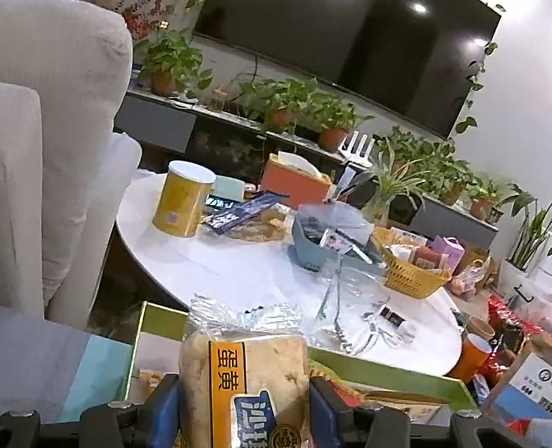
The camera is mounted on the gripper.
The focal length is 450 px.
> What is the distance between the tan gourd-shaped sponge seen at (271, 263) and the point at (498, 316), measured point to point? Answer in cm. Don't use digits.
Tan gourd-shaped sponge not found
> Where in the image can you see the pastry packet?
(244, 408)
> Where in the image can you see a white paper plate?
Not found
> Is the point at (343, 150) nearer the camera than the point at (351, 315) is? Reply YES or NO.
NO
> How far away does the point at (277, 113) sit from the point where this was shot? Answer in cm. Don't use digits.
Two hundred twenty-four centimetres
